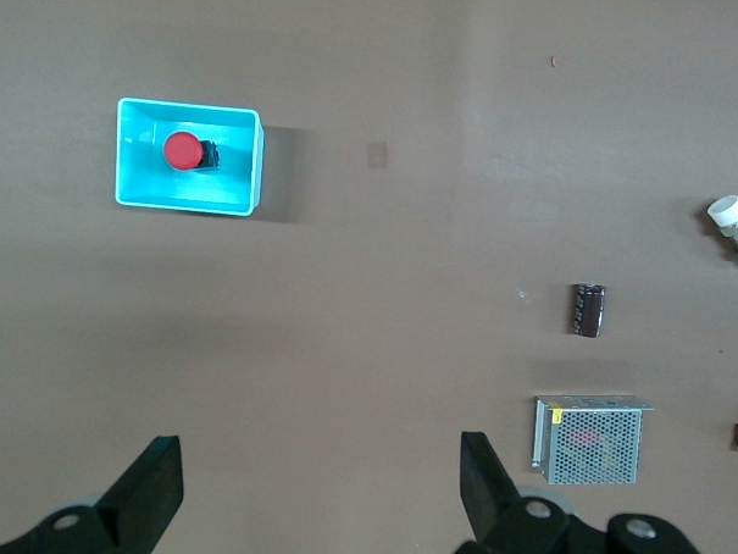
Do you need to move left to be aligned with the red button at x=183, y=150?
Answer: yes
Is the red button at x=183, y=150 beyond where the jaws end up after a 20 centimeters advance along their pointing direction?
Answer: yes
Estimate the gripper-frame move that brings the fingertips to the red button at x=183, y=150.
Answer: left by 16.1 centimeters, then up by 15.1 centimeters, then forward by 32.4 centimeters
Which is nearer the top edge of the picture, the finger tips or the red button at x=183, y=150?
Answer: the red button at x=183, y=150
